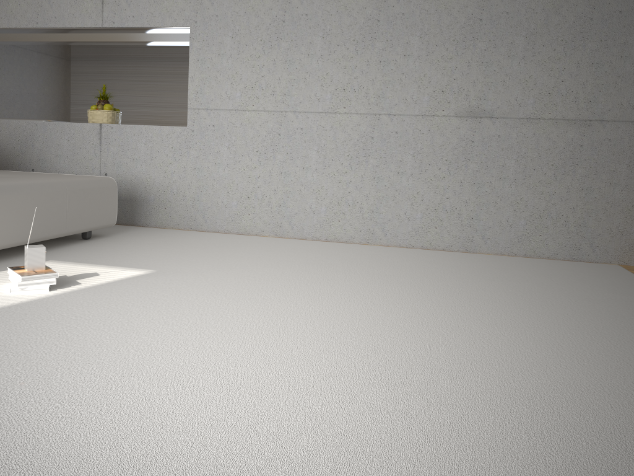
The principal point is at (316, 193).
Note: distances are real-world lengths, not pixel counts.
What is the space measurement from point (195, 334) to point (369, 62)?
3.25m

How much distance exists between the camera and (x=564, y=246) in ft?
15.3

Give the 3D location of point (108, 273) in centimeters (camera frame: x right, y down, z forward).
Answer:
(-131, 50, 345)

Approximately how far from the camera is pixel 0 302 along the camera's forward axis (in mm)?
2729

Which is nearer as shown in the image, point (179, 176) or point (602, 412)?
point (602, 412)

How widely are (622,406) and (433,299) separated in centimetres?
135

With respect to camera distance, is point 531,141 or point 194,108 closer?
point 531,141

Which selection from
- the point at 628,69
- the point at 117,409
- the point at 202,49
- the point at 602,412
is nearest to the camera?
the point at 117,409

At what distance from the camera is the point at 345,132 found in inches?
197

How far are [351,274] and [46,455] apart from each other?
2503mm

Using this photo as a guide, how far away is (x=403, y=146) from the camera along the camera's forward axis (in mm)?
4889

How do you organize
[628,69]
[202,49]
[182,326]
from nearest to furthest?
[182,326] < [628,69] < [202,49]

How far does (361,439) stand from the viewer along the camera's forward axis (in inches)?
61.7

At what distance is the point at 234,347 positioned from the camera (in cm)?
225

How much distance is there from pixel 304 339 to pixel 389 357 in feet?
1.27

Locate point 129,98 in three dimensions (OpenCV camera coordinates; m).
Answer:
(-3.41, -1.74, 9.93)

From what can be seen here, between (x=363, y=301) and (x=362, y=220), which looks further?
(x=362, y=220)

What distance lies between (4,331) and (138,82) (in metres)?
8.20

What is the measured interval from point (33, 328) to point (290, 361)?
1.15 metres

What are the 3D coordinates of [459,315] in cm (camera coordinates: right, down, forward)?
(74, 63, 286)

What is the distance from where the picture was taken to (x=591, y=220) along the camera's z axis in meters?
4.59

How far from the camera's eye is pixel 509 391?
1.94 m

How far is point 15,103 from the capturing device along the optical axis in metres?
8.87
